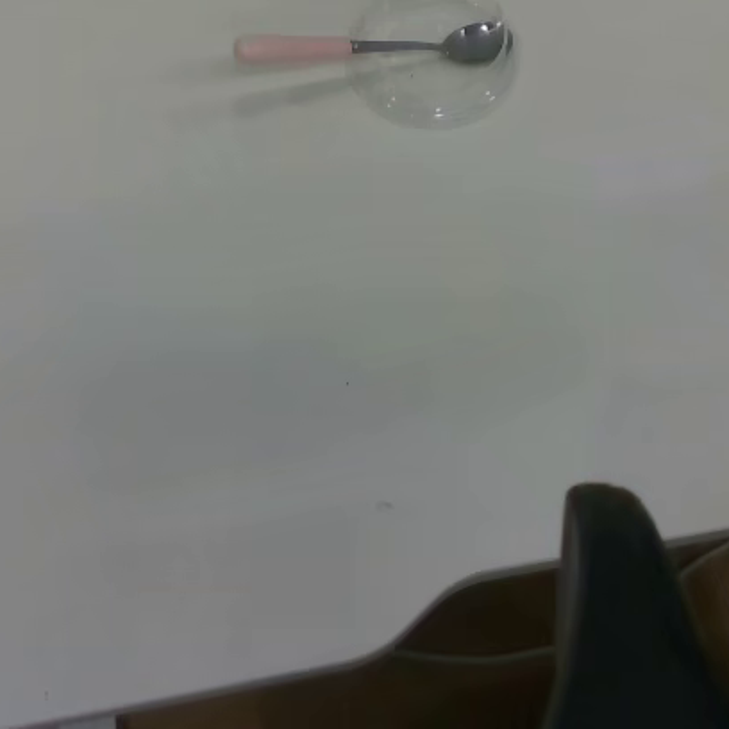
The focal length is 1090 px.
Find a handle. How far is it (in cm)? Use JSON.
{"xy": [252, 49], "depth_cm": 57.2}
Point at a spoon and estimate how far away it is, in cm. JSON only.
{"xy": [470, 45], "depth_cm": 57.2}
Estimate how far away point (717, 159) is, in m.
0.547
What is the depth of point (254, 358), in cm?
50.0
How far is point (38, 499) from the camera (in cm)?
47.1
